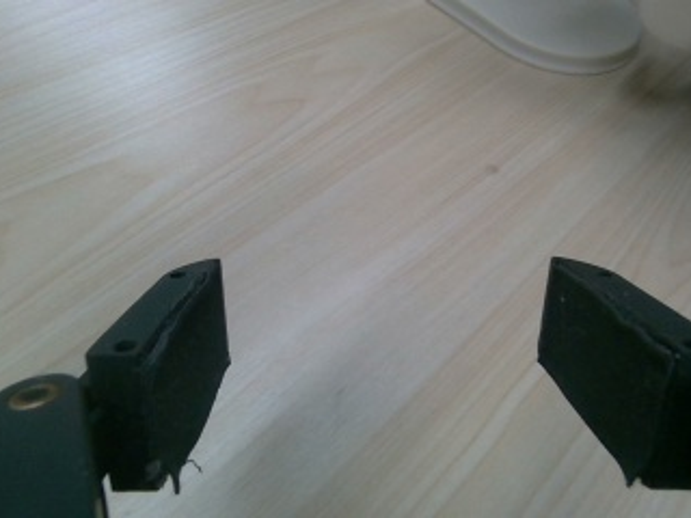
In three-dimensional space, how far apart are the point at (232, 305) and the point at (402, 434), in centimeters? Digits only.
7.7
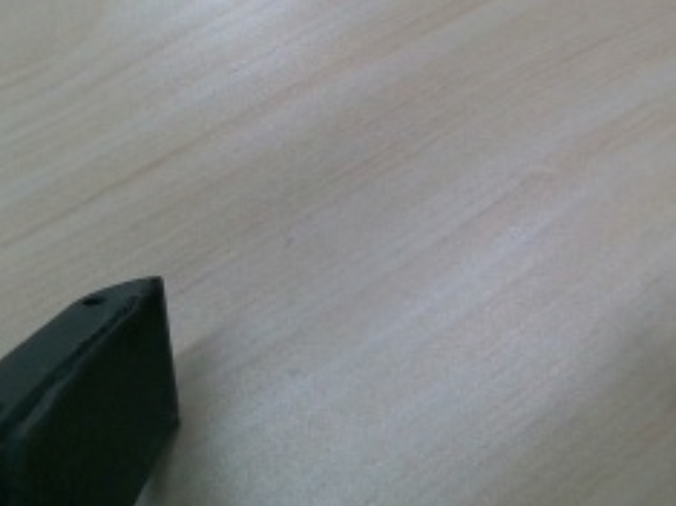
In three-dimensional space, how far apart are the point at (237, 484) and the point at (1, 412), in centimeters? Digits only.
5.3
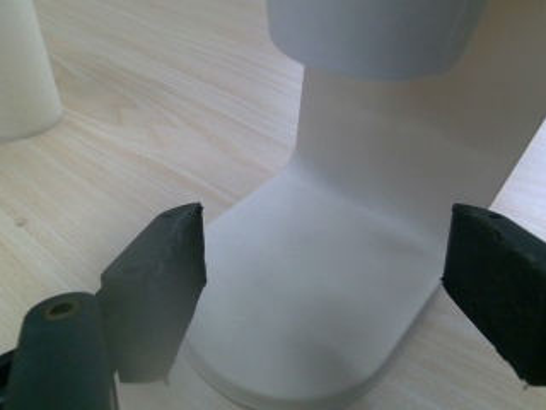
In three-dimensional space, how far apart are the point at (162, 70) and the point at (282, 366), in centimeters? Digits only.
27.7
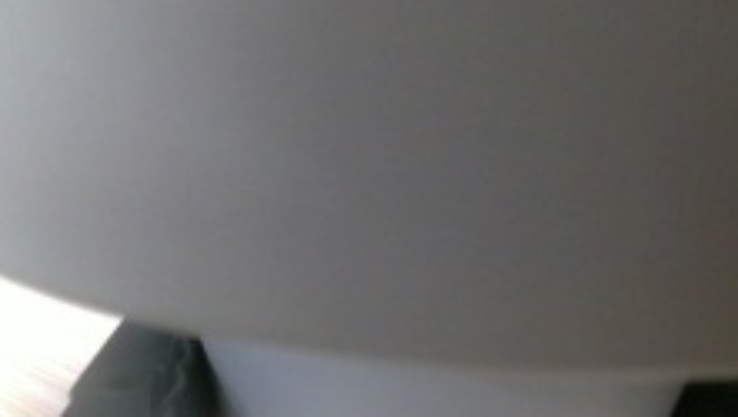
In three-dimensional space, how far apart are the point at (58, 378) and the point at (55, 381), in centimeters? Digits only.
0.3
